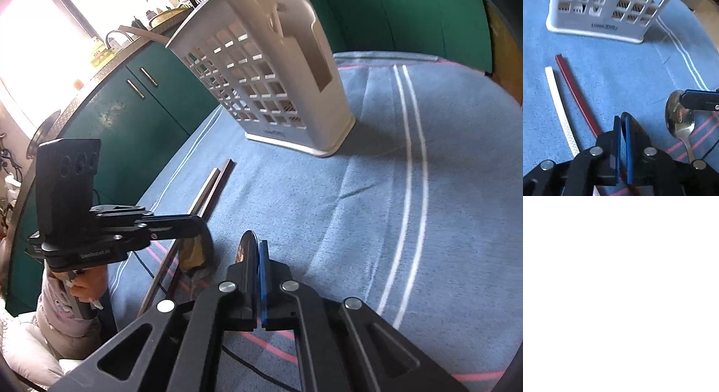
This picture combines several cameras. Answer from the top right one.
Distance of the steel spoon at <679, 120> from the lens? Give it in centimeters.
16.5

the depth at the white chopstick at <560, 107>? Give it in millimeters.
135

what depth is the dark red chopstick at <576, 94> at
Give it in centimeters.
14.7

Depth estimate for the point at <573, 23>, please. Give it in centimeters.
16.9

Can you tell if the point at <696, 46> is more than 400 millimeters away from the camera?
No

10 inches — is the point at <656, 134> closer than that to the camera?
Yes

